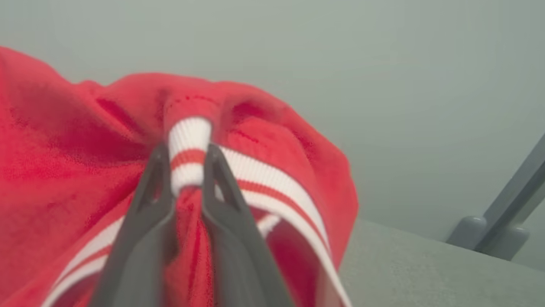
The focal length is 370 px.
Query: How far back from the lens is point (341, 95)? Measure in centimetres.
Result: Depth: 62.6 centimetres.
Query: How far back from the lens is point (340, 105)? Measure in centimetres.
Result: Depth: 63.6 centimetres.
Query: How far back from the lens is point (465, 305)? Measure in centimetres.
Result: Depth: 35.8 centimetres.
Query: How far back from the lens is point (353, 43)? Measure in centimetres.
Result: Depth: 58.1 centimetres.
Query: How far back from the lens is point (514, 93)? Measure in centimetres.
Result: Depth: 60.5 centimetres.
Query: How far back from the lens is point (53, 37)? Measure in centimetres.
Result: Depth: 61.1 centimetres.
